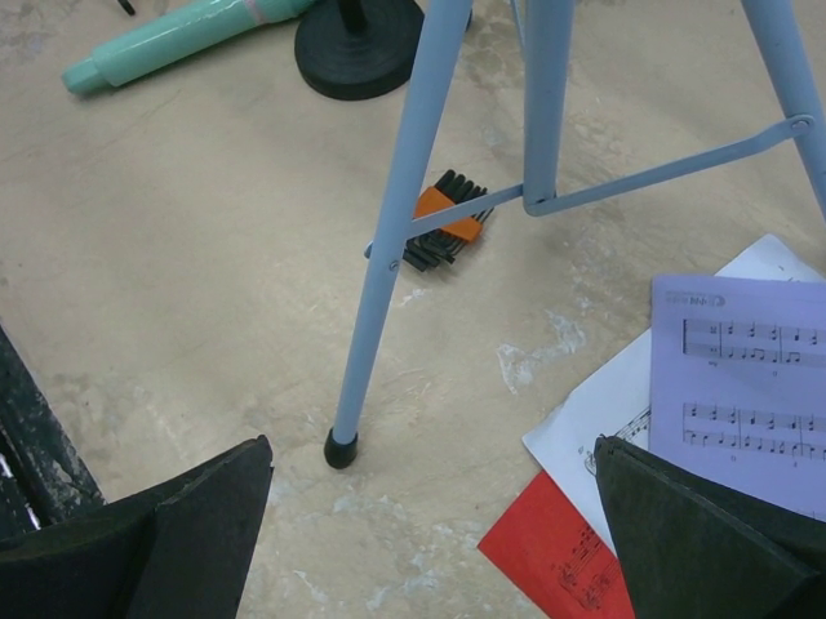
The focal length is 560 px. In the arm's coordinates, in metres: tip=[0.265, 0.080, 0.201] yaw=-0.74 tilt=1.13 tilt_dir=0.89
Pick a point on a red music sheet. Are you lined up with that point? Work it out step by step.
Red music sheet: at (542, 544)
Where the gripper would land, going straight down: (478, 504)
Offset right in the image: about 0.035 m
Offset up in the image: about -0.022 m
Image right, in the arm's axes = (cos(yaw), sin(yaw)) = (cos(-0.74), sin(-0.74)) = (0.738, -0.674)
Image up, in the arm's axes = (-sin(yaw), cos(yaw)) = (0.674, 0.738)
Move = offset right * image right + offset up * image up = 0.035 * (0.738, -0.674) + (-0.022) * (0.674, 0.738) = (0.011, -0.040) m
Target = tip + move = (0.265, 0.080) + (0.011, -0.040) = (0.276, 0.040) m
Length of the move = sqrt(0.011^2 + (-0.040)^2) = 0.041 m
Lined up (within 0.02 m)? 0.041 >= 0.02, so no
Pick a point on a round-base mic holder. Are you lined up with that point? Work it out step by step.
Round-base mic holder: at (356, 38)
Where the gripper would land, going straight down: (478, 504)
Offset right in the image: about -0.081 m
Offset up in the image: about 0.346 m
Image right, in the arm's axes = (cos(yaw), sin(yaw)) = (cos(-0.74), sin(-0.74)) = (0.738, -0.674)
Image up, in the arm's axes = (-sin(yaw), cos(yaw)) = (0.674, 0.738)
Move = offset right * image right + offset up * image up = -0.081 * (0.738, -0.674) + 0.346 * (0.674, 0.738) = (0.173, 0.310) m
Target = tip + move = (0.265, 0.080) + (0.173, 0.310) = (0.438, 0.390) m
Length of the move = sqrt(0.173^2 + 0.310^2) = 0.355 m
Lined up (within 0.02 m)? 0.355 >= 0.02, so no
